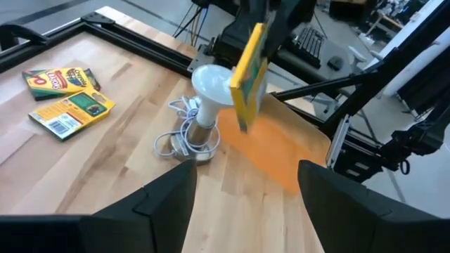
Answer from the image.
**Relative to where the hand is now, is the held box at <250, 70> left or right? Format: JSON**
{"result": "right"}

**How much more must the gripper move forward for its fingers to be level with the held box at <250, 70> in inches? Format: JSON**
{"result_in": 4.4}

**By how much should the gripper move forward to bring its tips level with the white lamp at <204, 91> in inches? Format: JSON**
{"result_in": 9.6}

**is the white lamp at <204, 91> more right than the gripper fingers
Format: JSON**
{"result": false}

